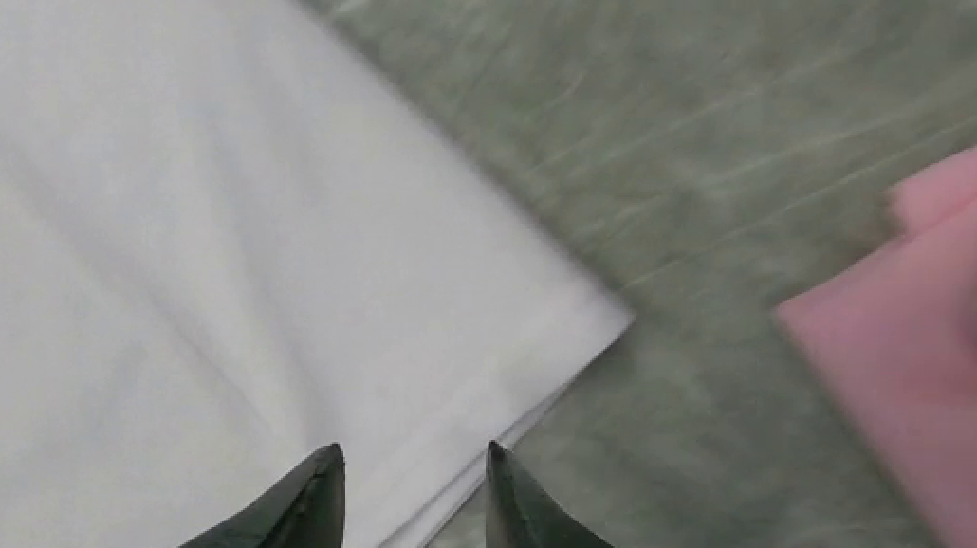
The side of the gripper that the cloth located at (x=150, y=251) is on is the left.
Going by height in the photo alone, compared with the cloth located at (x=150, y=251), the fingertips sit lower.
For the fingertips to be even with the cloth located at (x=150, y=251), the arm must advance 8.7 cm.
